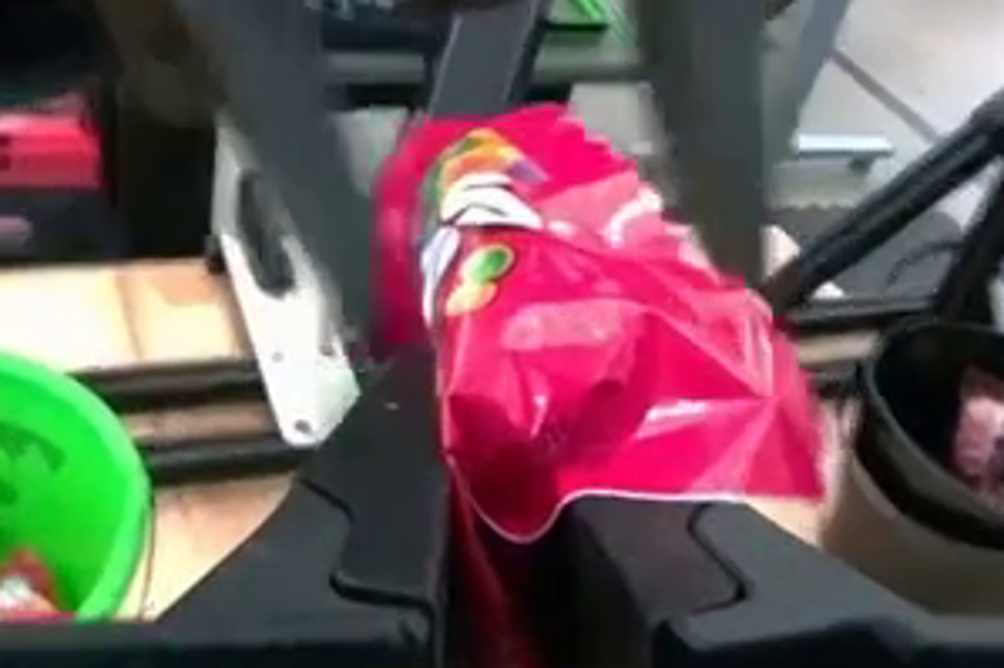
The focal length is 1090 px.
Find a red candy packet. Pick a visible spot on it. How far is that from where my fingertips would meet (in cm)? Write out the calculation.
Where the fingertips would meet: at (479, 395), depth ≈ 11.0 cm
Red candy packet: at (619, 374), depth ≈ 8.1 cm
Forward = object depth − fingertip depth = 8.1 − 11.0 = -2.9 cm
Right of the fingertips ≈ 0.8 cm
Down from the fingertips ≈ -0.6 cm
Straight-line distance = √(forward² + right² + down²) = √((-2.9)² + 0.8² + (-0.6)²) = 3.1 cm
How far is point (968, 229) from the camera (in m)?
0.668
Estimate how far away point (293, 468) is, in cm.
57.7
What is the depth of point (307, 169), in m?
0.125
